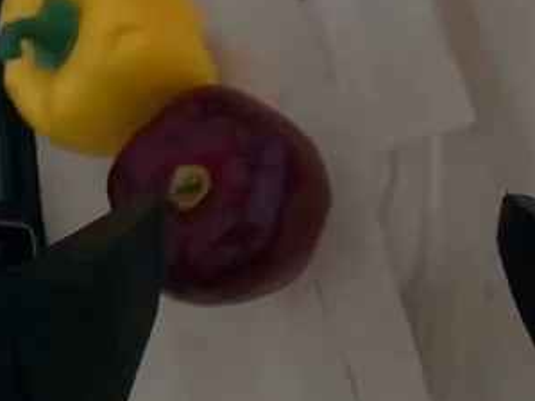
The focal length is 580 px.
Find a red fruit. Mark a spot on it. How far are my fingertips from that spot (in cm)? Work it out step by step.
Where the fingertips would meet: at (340, 218), depth ≈ 10.9 cm
Red fruit: at (220, 156), depth ≈ 16.4 cm
Forward = object depth - fingertip depth = 16.4 - 10.9 = 5.5 cm
Right of the fingertips ≈ -2.8 cm
Down from the fingertips ≈ -0.8 cm
Distance = √(forward² + right² + down²) = √(5.5² + (-2.8)² + (-0.8)²) = 6.2 cm
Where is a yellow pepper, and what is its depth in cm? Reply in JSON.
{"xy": [102, 51], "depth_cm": 18.8}
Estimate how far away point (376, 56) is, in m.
0.24
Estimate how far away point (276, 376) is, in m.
0.22
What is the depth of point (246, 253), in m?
0.16
